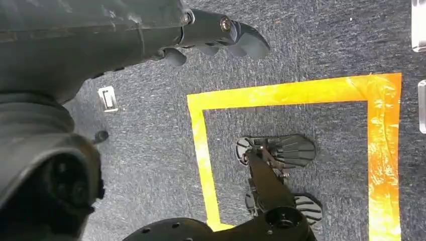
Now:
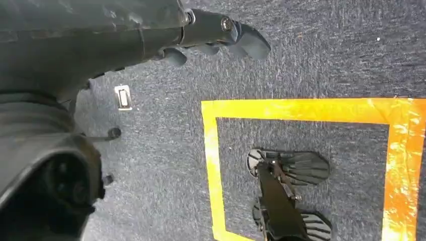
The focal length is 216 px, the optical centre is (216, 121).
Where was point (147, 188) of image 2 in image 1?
[139, 189]
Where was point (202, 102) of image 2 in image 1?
[188, 96]
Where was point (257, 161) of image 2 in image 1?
[246, 149]
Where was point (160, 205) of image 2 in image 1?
[153, 204]
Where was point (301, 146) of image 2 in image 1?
[287, 130]
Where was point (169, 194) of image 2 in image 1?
[161, 192]
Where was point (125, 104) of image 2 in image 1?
[110, 105]
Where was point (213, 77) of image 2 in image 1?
[197, 69]
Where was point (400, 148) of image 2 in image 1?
[379, 122]
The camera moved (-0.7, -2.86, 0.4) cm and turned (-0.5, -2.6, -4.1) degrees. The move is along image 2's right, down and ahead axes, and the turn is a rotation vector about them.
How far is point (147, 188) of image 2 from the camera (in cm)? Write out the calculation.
Match in image 1: (139, 189)
Lens distortion: small
With the camera's turn undone = (139, 189) rotated by (0.5, 2.6, 4.1) degrees = (146, 181)
Shift in y = 181 - 188 = -7 px, too small to triangulate
Depth by eye ~ 82.3 cm
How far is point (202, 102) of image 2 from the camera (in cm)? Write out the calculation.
Match in image 1: (188, 96)
Lens distortion: small
With the camera's turn undone = (188, 96) rotated by (0.5, 2.6, 4.1) degrees = (200, 93)
Shift in y = 93 - 102 = -9 px, too small to triangulate
Depth by eye ~ 61.4 cm
